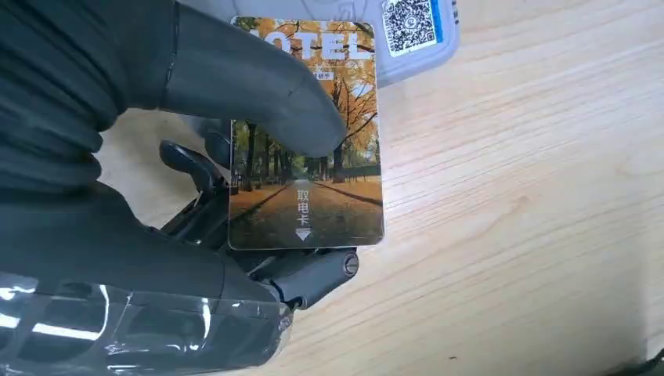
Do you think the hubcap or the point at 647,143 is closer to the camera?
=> can't see any hubcap
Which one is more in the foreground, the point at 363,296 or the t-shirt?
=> not in the image
